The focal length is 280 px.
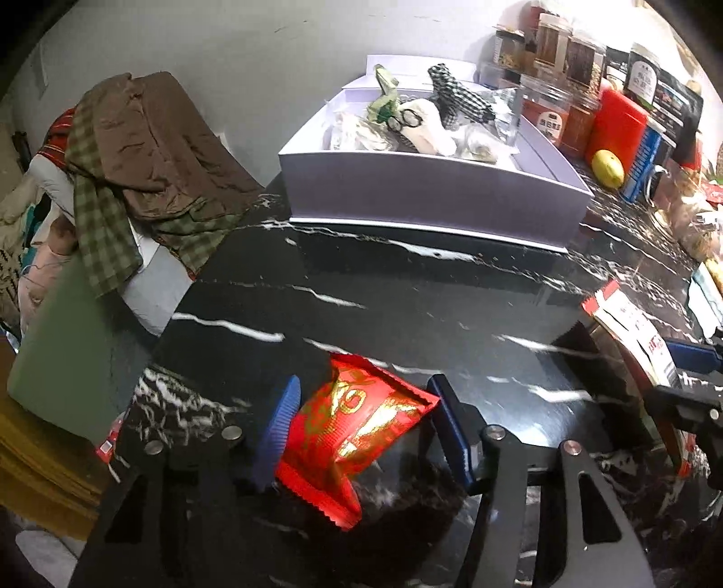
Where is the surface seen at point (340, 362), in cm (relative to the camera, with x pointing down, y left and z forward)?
(2.5, 0.9, 11.9)

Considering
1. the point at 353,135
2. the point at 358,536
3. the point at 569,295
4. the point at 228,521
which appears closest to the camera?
the point at 228,521

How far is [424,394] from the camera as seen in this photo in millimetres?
101

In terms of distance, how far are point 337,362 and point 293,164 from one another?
0.424 feet

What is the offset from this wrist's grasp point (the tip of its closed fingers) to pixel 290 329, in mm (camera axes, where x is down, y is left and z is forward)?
(-22, 39, 20)

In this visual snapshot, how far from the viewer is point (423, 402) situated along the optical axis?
0.100m

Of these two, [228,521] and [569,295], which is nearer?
[228,521]

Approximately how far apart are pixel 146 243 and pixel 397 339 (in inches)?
25.30

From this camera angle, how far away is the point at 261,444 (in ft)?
0.239

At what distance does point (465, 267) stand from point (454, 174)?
0.061 meters

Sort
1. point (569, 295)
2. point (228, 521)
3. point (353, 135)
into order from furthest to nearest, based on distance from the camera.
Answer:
point (353, 135)
point (569, 295)
point (228, 521)

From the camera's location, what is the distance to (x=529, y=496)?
0.299 feet

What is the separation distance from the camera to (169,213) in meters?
0.502

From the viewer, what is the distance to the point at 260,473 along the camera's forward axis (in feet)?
0.218

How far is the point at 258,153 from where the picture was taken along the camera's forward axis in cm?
68.0

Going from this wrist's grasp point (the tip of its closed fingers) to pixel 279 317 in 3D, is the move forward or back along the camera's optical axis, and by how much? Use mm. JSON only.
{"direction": "forward", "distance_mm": 24}

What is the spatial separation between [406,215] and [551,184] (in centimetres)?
10.6

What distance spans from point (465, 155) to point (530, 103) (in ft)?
0.578

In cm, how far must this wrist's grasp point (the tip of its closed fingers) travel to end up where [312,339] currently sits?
3.5

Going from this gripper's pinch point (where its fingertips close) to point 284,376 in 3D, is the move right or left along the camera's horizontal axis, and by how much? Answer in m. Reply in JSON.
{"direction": "left", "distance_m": 0.039}

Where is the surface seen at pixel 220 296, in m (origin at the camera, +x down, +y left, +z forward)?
(-0.007, 0.093, 0.167)

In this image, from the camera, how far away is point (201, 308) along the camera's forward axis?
0.162 metres

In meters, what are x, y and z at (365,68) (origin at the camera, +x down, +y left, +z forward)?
(-0.512, -0.010, 0.437)

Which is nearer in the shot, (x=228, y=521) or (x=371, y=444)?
(x=228, y=521)

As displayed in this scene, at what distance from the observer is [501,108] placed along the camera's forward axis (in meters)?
0.197

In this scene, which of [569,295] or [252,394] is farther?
[569,295]

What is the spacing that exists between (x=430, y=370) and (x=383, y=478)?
5.8cm
